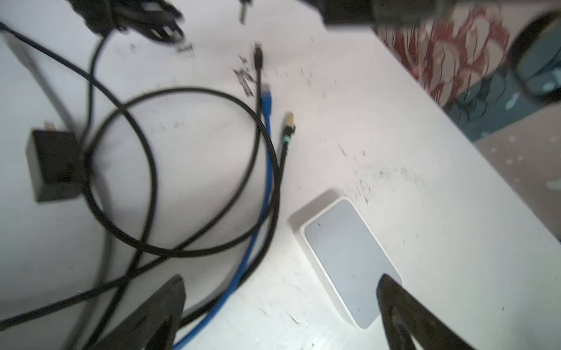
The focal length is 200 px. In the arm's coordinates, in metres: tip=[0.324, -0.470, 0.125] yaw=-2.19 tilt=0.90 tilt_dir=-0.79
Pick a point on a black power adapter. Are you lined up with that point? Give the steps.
Black power adapter: pixel (51, 164)
Going straight down, the gripper lands at: (253, 274)
Offset right in the picture ≈ -0.171 m
Offset up in the picture ≈ 0.078 m
Picture right, in the arm's axes = (cos(yaw), sin(yaw)) = (cos(-2.19), sin(-2.19)) = (-0.580, -0.814)
Picture up, in the arm's axes = (-sin(yaw), cos(yaw)) = (0.814, -0.580)
Move = offset right * picture right + offset up * picture up = -0.171 * (-0.580, -0.814) + 0.078 * (0.814, -0.580) = (0.163, 0.094) m
New position = tip + move = (0.324, -0.470) + (0.163, 0.094) = (0.487, -0.376) m
Distance to move = sqrt(0.163^2 + 0.094^2) = 0.188 m
Lined up (within 0.02 m)? 0.188 >= 0.02, so no
